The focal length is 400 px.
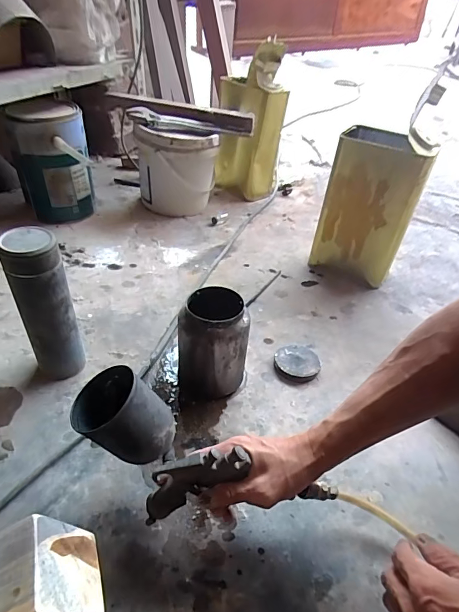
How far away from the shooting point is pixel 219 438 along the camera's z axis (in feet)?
1.719

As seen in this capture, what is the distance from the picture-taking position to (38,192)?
935mm

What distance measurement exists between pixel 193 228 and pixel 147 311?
355 mm

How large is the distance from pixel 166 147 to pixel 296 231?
0.373 meters

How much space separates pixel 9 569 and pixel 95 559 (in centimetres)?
4.0

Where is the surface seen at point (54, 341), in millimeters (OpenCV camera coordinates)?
(-252, 56, 553)

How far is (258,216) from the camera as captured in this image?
3.692 ft

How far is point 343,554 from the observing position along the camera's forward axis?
413 mm

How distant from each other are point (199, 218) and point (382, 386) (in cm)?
78.0

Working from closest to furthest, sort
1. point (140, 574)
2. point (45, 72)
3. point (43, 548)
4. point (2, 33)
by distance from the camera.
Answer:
point (43, 548) < point (140, 574) < point (2, 33) < point (45, 72)

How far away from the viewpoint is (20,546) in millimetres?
143

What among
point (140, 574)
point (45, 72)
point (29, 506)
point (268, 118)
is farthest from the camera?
point (268, 118)

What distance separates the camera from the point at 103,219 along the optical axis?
1.011m

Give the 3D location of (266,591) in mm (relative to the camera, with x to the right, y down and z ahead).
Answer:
(39, 304, 373)

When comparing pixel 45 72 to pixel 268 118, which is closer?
pixel 45 72

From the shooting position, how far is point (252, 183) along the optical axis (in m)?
1.189

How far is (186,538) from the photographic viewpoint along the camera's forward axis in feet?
1.348

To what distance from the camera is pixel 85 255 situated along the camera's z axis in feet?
2.866

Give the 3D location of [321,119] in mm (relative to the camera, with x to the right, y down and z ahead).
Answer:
(429, -852, 2094)

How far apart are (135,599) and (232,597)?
10.0 cm

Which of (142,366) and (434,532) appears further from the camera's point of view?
(142,366)

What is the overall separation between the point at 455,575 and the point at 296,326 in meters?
0.499

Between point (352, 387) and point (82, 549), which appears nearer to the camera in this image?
point (82, 549)
